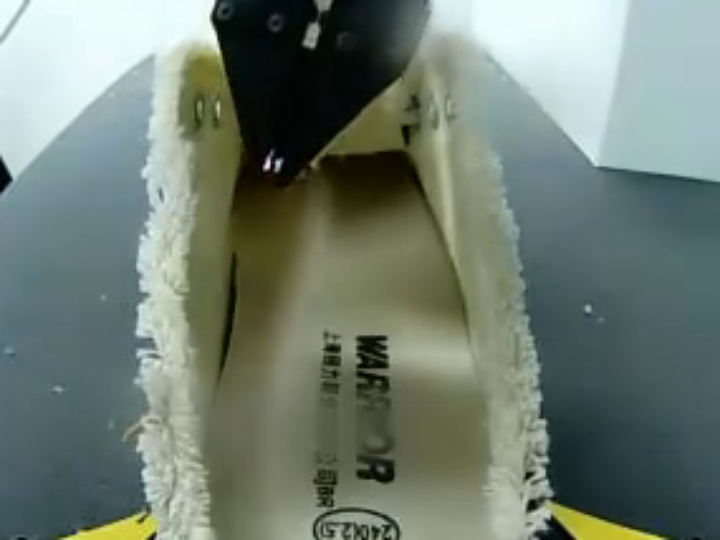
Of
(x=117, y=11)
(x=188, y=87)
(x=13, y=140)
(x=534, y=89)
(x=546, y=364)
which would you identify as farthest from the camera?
(x=13, y=140)

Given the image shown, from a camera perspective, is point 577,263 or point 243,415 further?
point 577,263

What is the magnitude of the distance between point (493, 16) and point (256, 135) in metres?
0.50

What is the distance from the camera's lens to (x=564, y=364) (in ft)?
0.58

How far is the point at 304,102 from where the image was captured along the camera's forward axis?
0.12 m

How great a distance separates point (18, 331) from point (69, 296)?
28 millimetres

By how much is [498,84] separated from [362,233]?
0.35 meters

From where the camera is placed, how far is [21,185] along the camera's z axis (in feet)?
0.98

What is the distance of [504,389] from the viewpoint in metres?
0.10

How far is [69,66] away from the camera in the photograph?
1287 millimetres

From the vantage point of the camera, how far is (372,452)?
11.0cm

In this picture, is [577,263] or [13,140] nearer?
[577,263]

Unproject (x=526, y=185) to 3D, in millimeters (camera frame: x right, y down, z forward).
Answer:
(92, -48, 286)

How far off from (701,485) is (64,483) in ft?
0.64

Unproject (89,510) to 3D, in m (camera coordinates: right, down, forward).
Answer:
(-0.077, 0.066, 0.125)

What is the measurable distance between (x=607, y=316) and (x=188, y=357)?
166mm

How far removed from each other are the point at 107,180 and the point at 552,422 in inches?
10.73

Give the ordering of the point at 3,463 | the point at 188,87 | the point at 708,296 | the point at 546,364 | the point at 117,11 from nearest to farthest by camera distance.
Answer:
the point at 188,87 < the point at 3,463 < the point at 546,364 < the point at 708,296 < the point at 117,11

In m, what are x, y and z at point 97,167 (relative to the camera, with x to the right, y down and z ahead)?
(-0.167, -0.069, 0.309)

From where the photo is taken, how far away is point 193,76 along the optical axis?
11.1 centimetres

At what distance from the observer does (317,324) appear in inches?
5.49

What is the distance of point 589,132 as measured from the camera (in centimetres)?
32.2

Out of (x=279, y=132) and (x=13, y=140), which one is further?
(x=13, y=140)
